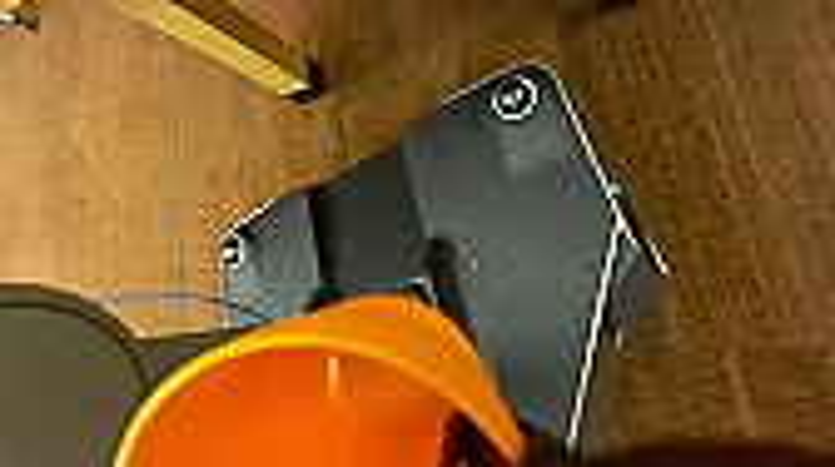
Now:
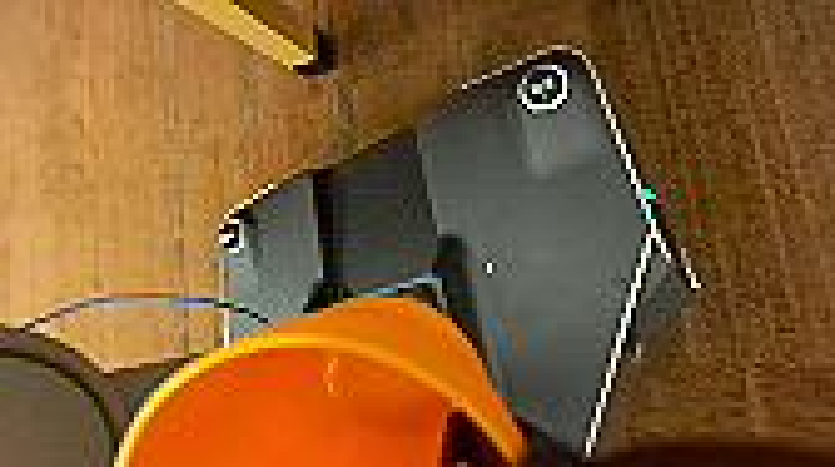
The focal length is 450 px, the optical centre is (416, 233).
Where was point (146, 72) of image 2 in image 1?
[146, 106]
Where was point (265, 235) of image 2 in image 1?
[264, 249]
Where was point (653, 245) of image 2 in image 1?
[621, 233]
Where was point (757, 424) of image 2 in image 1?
[742, 408]
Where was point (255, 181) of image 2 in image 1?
[251, 203]
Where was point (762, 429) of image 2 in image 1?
[747, 413]
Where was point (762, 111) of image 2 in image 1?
[720, 115]
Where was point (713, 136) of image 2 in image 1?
[678, 140]
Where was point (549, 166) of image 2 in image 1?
[523, 168]
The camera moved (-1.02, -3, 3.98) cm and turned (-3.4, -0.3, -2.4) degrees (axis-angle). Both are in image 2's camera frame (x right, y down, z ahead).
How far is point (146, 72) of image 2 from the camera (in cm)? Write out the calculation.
Same point in image 1: (146, 106)
Lens distortion: small
Corrected for the turn = (146, 106) rotated by (3.4, 0.3, 2.4) degrees = (150, 66)
Disparity in y = 66 - 72 = -6 px, too small to triangulate
Estimated depth ≈ 137.8 cm
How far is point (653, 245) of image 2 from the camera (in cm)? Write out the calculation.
Same point in image 1: (621, 233)
Lens distortion: small
Corrected for the turn = (621, 233) rotated by (3.4, 0.3, 2.4) degrees = (624, 215)
Disparity in y = 215 - 245 = -30 px
Pixels from centre = 215 - 233 = -18 px
Depth = (focal length * move down - pixels from centre * move ahead) / disparity = (450 * (-3) - (-18) * 3.98) / (-30) = (-1350 - (-71.64)) / (-30) = -1278.36 / (-30) = 42.6 cm
